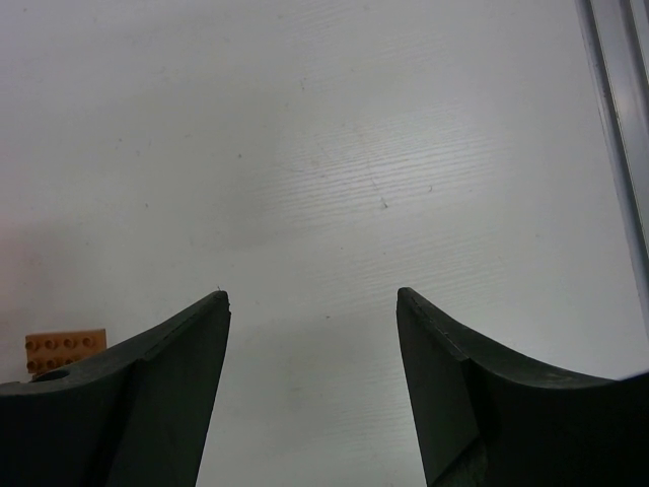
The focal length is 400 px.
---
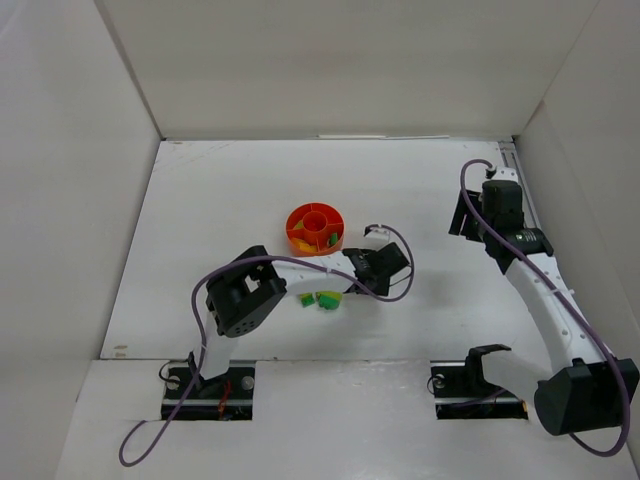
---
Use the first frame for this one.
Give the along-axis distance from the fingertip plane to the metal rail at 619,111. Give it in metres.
0.196 m
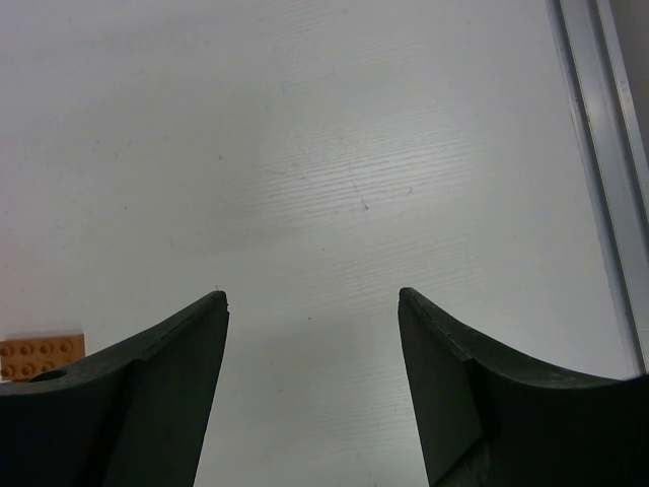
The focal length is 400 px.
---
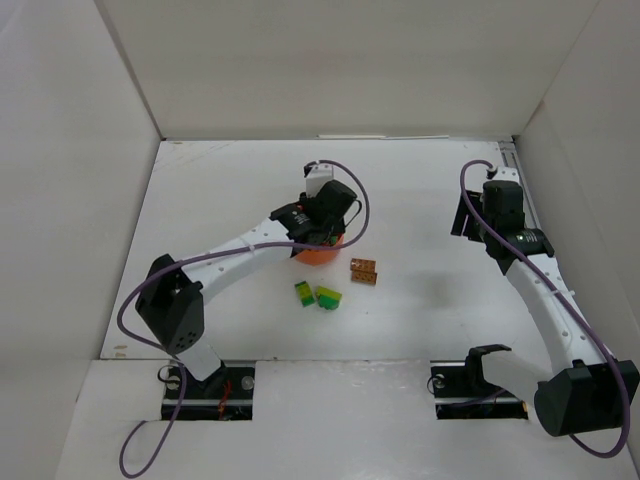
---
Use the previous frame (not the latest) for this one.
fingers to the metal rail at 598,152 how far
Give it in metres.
0.297 m
